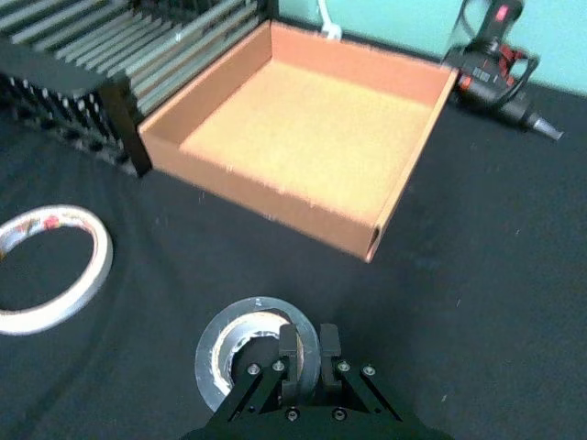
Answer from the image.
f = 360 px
Query: If you measured straight from the silver tape located at column 257, row 308 to the matte cardboard brown box located at column 257, row 196 with a ruler, what would you get?
(A) 0.158 metres
(B) 0.094 metres
Result: (B)
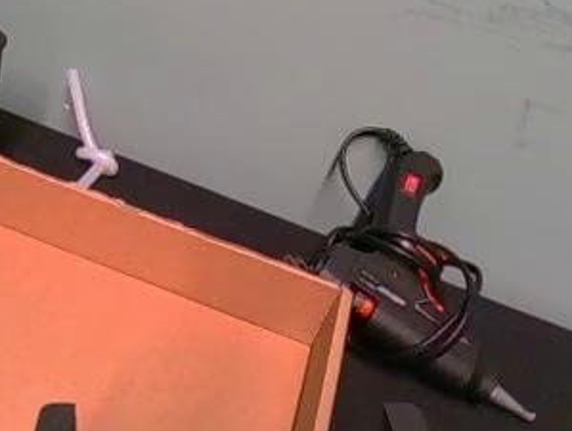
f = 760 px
Query: If you measured straight from the spot at column 198, row 12 to the spot at column 22, row 190 with a ruler, what would you get?
(A) 0.025 metres
(B) 0.140 metres
(C) 0.079 metres
(D) 0.045 metres
Result: (B)
